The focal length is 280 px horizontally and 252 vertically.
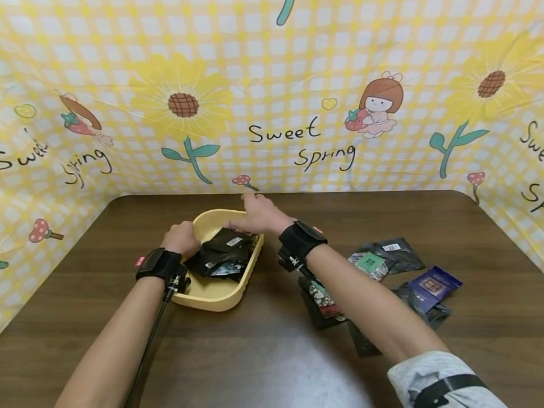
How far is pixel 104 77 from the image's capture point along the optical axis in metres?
0.486

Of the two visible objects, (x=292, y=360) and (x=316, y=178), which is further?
(x=316, y=178)

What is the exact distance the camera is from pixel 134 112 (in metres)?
0.536

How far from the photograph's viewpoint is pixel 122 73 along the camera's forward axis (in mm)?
481

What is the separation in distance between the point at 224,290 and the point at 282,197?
353 millimetres

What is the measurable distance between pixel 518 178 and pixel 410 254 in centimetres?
28.1

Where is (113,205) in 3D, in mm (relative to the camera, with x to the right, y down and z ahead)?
(-453, 5, 795)

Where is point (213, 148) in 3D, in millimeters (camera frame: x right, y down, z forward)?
(-133, -141, 632)

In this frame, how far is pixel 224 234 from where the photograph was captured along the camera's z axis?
63.6cm

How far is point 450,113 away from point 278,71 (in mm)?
391

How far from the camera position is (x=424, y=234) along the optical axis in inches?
24.96

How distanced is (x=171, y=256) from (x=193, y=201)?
415mm

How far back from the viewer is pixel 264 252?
23.92 inches

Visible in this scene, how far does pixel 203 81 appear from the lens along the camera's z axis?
503 millimetres

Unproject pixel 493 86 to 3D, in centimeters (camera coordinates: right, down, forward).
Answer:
(45.6, -27.0, 56.7)

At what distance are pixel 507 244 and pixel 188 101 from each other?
0.743 m

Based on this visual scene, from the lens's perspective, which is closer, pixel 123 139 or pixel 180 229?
pixel 180 229

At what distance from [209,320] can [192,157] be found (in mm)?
398

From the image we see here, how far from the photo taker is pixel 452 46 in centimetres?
49.9

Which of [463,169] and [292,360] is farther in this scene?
[463,169]

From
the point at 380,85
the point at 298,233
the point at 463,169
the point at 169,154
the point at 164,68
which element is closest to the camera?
the point at 298,233

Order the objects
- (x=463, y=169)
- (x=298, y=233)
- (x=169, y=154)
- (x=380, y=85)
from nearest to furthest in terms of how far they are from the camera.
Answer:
(x=298, y=233) → (x=380, y=85) → (x=169, y=154) → (x=463, y=169)

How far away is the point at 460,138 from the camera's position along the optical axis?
64.9 centimetres
